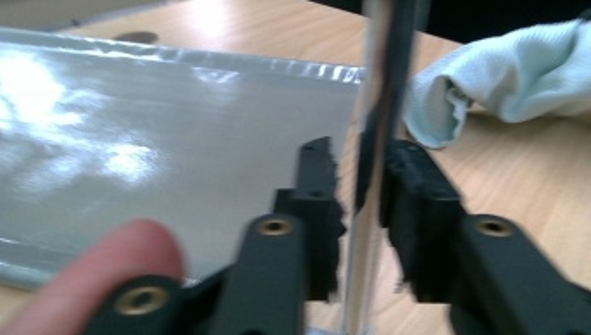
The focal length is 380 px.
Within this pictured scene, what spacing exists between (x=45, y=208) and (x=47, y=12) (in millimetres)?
1469

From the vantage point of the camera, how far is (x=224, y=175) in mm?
246

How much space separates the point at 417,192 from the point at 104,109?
29.7cm

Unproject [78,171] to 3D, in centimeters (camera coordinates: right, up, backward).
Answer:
(-14.0, -0.3, -25.1)

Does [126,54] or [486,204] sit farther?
[126,54]

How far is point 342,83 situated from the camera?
13.53 inches

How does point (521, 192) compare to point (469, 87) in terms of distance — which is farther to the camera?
point (469, 87)

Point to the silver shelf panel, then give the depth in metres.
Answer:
(131, 139), 0.279 metres

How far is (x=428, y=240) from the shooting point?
77 millimetres

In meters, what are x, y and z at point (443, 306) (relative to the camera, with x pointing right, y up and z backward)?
(0.070, -0.065, -0.172)

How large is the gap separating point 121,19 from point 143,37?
74mm

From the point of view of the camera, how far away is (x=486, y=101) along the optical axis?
27.5cm

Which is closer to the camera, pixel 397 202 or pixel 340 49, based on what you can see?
pixel 397 202

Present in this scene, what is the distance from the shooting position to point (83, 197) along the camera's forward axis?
0.232 meters

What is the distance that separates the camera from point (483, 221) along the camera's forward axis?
0.072 meters

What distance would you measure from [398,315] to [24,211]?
21.3 cm

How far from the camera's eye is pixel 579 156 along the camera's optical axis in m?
0.259

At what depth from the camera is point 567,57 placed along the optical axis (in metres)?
0.262
